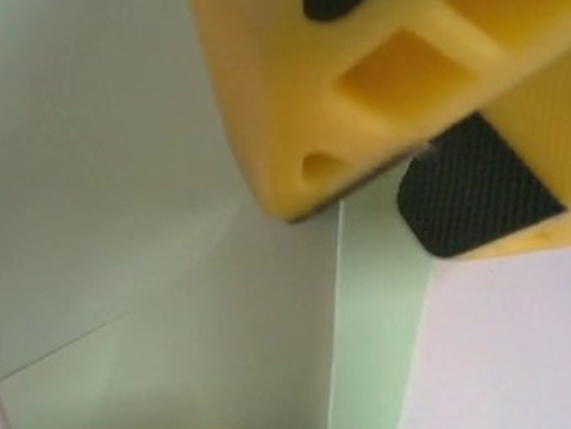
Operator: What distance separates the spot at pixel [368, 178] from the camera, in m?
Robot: around 0.073 m
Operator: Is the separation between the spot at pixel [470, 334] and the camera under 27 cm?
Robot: yes
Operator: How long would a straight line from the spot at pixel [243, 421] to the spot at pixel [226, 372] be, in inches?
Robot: around 0.4 in
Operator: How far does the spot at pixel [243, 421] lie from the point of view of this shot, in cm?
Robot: around 11.5 cm
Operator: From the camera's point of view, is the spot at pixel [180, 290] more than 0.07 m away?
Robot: yes
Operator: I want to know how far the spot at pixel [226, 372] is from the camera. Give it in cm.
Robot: around 11.9 cm
